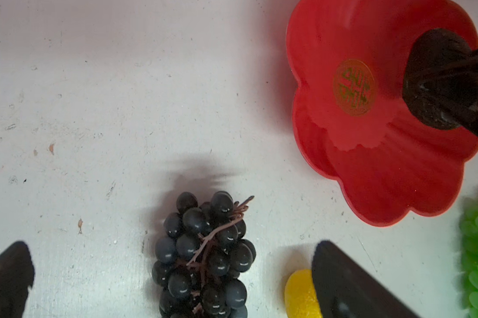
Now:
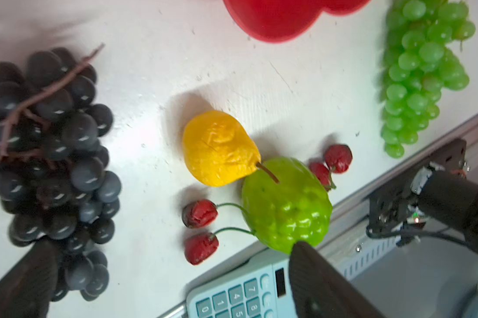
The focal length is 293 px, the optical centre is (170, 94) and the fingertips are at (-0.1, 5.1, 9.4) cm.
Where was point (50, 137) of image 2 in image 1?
[217, 256]
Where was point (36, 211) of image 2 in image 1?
[190, 315]
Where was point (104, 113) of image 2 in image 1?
[253, 248]
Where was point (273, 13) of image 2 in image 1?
[370, 201]
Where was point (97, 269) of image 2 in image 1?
out of view
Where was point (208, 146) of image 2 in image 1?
[315, 301]
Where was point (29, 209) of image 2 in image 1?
[184, 312]
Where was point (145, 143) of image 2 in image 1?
[253, 283]
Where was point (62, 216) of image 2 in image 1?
out of view
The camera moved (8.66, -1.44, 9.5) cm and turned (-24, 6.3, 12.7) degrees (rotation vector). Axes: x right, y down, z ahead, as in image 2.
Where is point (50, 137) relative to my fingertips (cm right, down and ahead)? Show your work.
In image 1: (217, 256)
Lens distortion: small
Without the rotation = (217, 256) rotated by (24, -6.3, -12.7) degrees = (198, 110)
Shift in x = 198 − 50 = 148 px
Pixels from centre = 198 − 170 = 28 px
Depth = (focal length × move right − pixels from centre × move ahead) ÷ shift = (293 × 8.66 − 28 × 9.5) ÷ 148 = (2537.38 − 266) ÷ 148 = 2271.38 ÷ 148 = 15.3 cm
Right of the camera = (x − centre x) × depth ÷ focal length = (50 − 170) × 15.3 ÷ 293 = -6.3 cm
Down from the camera = (y − centre y) × depth ÷ focal length = (137 − 94) × 15.3 ÷ 293 = 2.2 cm
From the fingertips = (right, down, depth) − fingertips = (-6.3, 2.2, 15.3) − (-0.1, 5.1, 9.4) = (-6.2, -2.9, 5.9) cm
Between the fingers? no
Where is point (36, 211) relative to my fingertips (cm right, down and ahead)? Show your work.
In image 1: (190, 315)
Lens distortion: small
Without the rotation = (190, 315) rotated by (24, -6.3, -12.7) degrees = (184, 157)
Shift in x = 184 − 36 = 148 px
Pixels from centre = 184 − 170 = 14 px
Depth = (focal length × move right − pixels from centre × move ahead) ÷ shift = (293 × 8.66 − 14 × 9.5) ÷ 148 = (2537.38 − 133) ÷ 148 = 2404.38 ÷ 148 = 16.2 cm
Right of the camera ≈ -7.5 cm
Down from the camera ≈ 6.1 cm
From the fingertips = (right, down, depth) − fingertips = (-7.5, 6.1, 16.2) − (-0.1, 5.1, 9.4) = (-7.4, 1.0, 6.8) cm
Between the fingers? no
